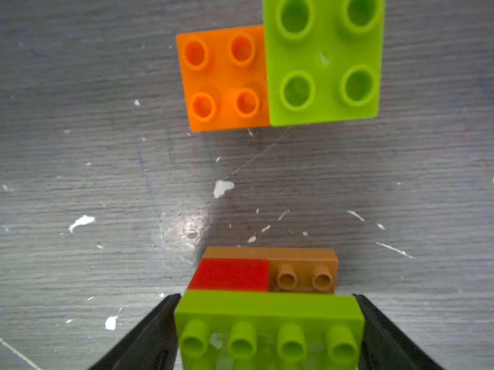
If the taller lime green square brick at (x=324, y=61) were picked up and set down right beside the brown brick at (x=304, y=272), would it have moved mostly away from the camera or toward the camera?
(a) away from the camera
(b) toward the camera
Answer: a
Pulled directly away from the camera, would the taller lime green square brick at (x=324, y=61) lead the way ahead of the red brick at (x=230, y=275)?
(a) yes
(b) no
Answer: b
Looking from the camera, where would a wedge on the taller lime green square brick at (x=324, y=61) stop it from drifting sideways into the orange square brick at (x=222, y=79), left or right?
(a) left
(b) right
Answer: a
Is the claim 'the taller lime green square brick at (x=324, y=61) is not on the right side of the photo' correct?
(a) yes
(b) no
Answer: b
